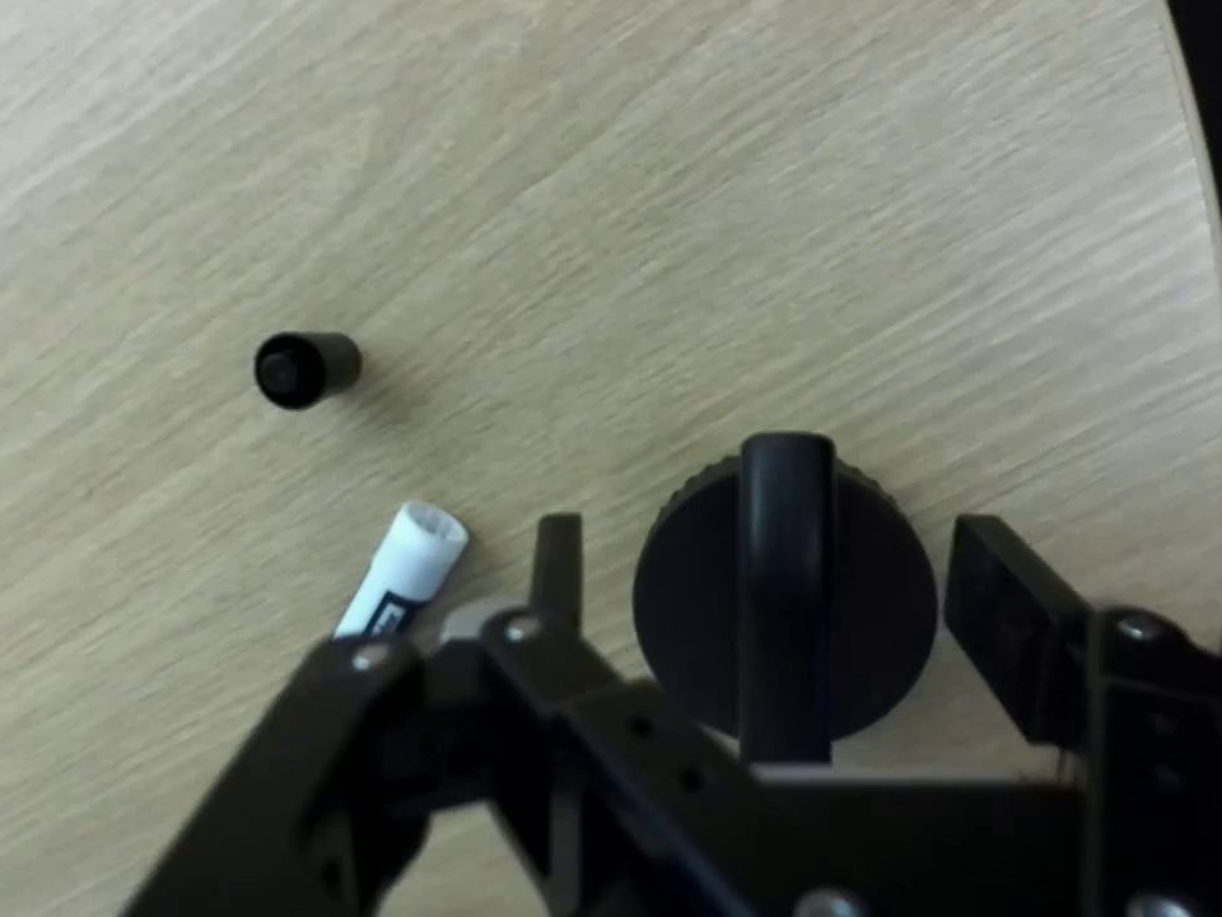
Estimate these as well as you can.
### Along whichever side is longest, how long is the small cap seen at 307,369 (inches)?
I'd guess 1.1 in.

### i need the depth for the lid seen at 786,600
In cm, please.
It's 17.5 cm away.

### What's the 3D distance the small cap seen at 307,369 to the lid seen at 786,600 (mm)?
~121 mm

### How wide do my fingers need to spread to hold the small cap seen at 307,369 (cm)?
I'd say 1.7 cm.

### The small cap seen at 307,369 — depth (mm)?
The camera is 218 mm from the small cap seen at 307,369.

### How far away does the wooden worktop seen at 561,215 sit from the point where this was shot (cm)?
Estimated at 22.8 cm.

